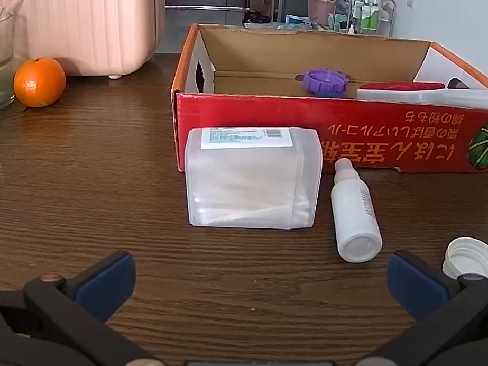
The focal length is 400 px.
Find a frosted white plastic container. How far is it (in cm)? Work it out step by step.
Pixel: (257, 177)
Opposite edges: (185, 178), (320, 178)
Size in the image = 320 - 185 = 135 px
Physical size ~ 8.3 cm
Depth = focal length * physical size / size in the image = 400 * 8.3 / 135 = 24.6 cm
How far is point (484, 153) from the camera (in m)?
0.331
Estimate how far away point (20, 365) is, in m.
0.052
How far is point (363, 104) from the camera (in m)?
0.291
